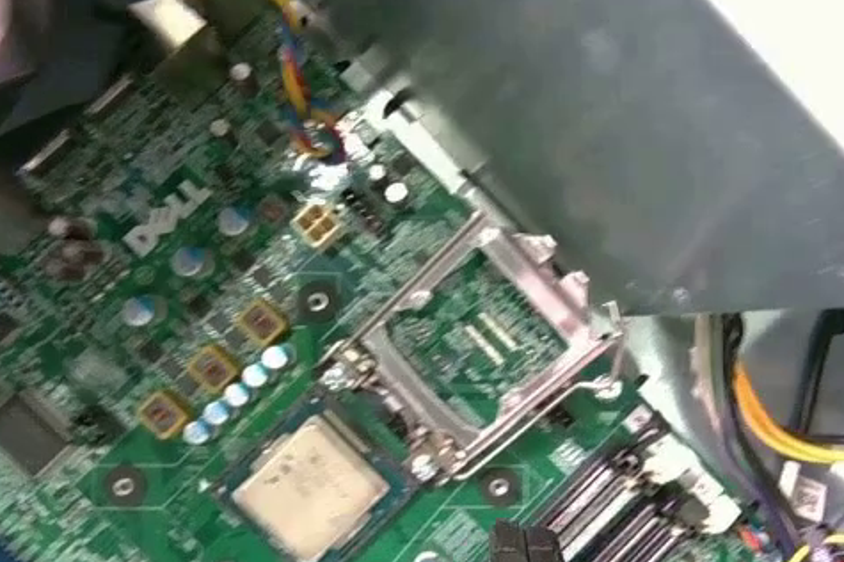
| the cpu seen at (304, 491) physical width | 3.3 cm |
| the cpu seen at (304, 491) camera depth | 19.7 cm |
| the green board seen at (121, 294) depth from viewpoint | 19.8 cm |
